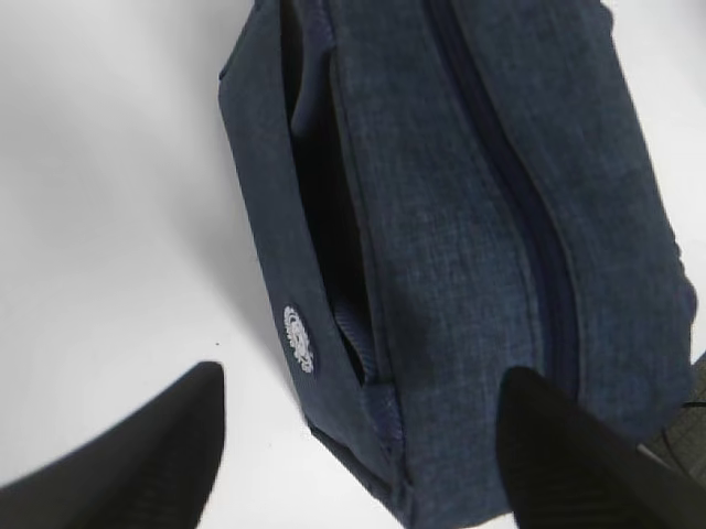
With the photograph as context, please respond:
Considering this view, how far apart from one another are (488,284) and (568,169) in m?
0.04

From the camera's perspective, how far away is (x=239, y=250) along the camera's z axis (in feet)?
1.03

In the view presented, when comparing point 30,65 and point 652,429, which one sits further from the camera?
point 30,65

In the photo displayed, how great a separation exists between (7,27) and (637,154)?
31.7 cm

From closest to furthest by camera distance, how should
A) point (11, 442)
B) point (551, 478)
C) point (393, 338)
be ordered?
point (551, 478)
point (393, 338)
point (11, 442)

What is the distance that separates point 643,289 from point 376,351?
0.07m

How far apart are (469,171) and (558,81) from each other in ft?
0.13

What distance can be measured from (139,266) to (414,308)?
0.22 m

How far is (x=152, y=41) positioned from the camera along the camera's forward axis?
311 millimetres

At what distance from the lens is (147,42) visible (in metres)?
0.31

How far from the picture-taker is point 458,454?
134mm

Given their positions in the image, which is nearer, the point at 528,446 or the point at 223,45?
the point at 528,446

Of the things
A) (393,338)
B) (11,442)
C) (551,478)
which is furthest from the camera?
(11,442)

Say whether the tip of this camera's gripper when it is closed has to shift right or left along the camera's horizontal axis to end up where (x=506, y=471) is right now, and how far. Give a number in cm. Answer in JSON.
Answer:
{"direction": "right", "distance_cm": 2.5}

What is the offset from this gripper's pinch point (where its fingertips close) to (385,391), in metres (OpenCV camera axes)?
(0.005, -0.001, 0.008)

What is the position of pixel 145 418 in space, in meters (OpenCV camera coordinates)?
(-0.034, 0.028, 0.089)

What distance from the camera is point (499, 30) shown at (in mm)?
150

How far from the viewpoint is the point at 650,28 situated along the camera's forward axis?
1.242 feet

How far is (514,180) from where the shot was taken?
5.52 inches

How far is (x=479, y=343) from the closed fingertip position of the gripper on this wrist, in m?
0.03

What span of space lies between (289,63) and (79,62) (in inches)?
7.20

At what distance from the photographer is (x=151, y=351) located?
30.0 cm

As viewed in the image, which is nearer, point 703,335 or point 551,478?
point 551,478

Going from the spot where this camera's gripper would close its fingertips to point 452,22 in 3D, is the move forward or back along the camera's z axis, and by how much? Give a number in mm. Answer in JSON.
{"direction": "forward", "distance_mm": 30}

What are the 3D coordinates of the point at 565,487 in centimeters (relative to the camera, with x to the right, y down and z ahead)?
(2.8, 3.2, 7.2)

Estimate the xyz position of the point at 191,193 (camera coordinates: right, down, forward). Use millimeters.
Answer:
(-92, -31, 311)

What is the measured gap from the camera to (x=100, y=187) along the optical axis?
30.1cm
